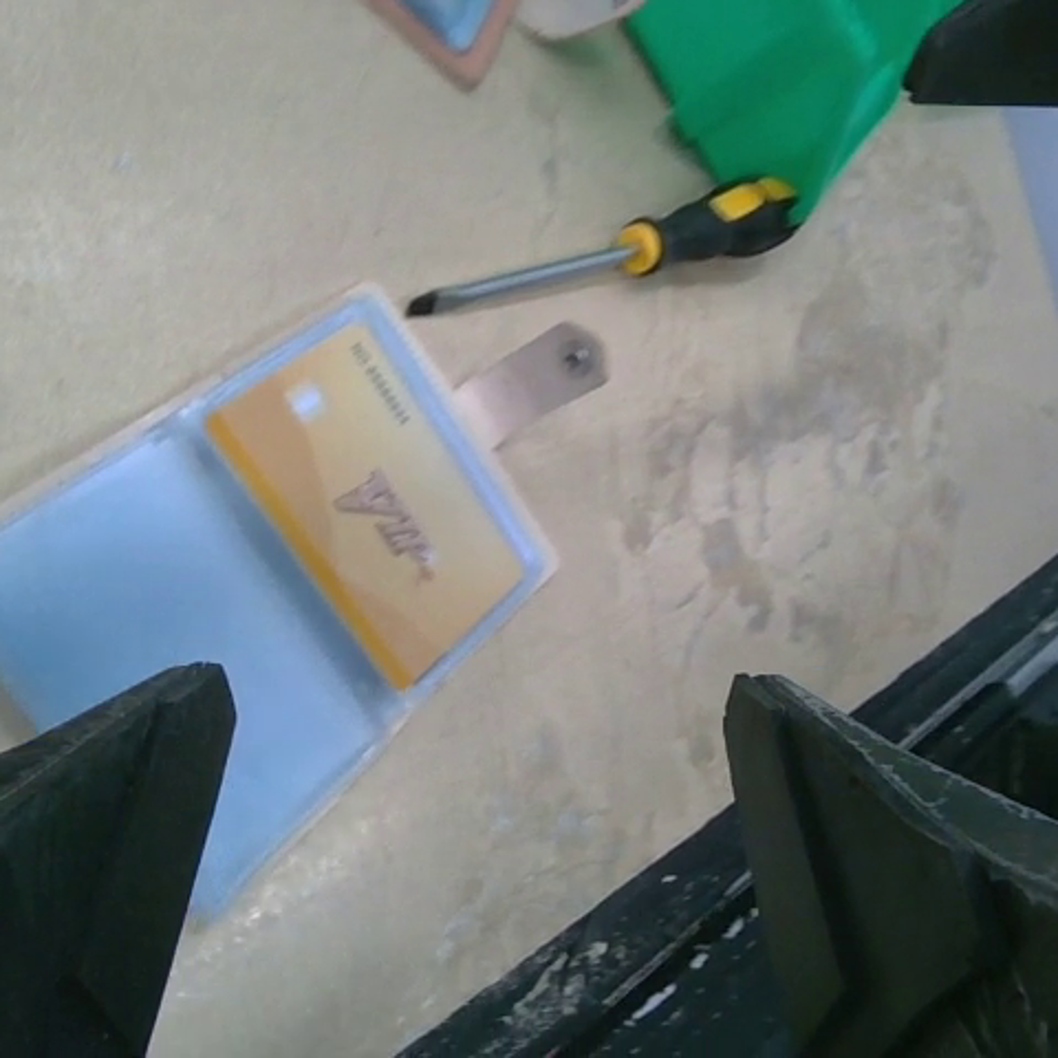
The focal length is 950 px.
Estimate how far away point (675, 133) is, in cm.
38.1
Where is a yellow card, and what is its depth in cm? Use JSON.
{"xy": [327, 439], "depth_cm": 24.3}
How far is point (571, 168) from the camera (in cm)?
33.9
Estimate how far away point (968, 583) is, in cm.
48.4
